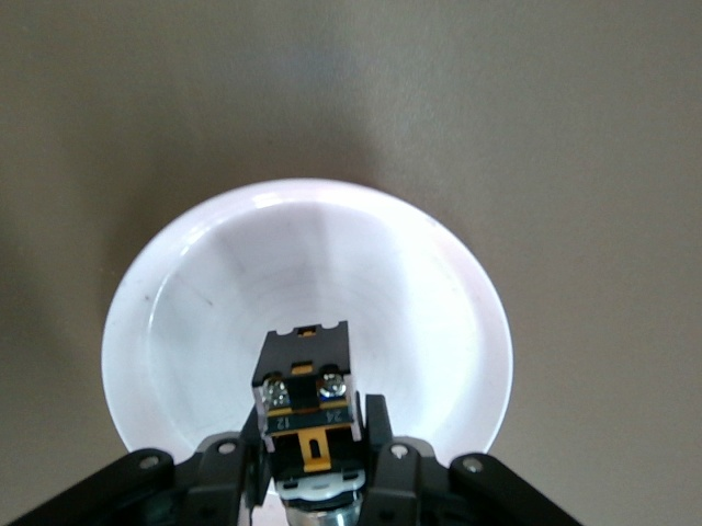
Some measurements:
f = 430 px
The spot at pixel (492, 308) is 0.7 in above the tabletop.
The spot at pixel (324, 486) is 3.3 in above the tabletop.
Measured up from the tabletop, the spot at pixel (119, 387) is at 0.7 in.
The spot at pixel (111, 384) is 0.8 in above the tabletop.
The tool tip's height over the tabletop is 1.9 in.
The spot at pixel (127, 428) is 0.8 in above the tabletop.
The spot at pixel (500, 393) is 0.7 in above the tabletop.
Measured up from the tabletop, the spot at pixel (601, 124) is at 0.0 in.
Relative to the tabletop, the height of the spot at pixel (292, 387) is 3.1 in.
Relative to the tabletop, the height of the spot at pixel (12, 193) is 0.0 in.
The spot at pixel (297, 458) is 3.2 in above the tabletop.
